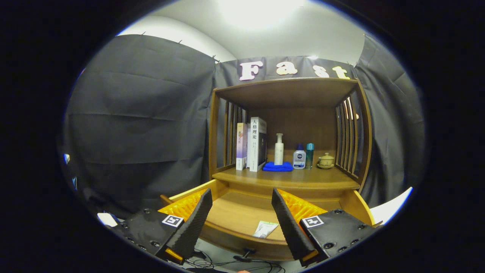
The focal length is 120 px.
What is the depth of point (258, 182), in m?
0.389
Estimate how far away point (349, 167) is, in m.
0.355
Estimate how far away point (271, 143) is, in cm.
72.5
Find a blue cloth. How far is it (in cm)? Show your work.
Location: (270, 167)
Edges: (263, 166), (292, 166)
Apparent size = 292 - 263 = 29 px
True size ~ 13.0 cm
Distance = focal length * true size / apparent size = 120 * 13.0 / 29 = 53.8 cm
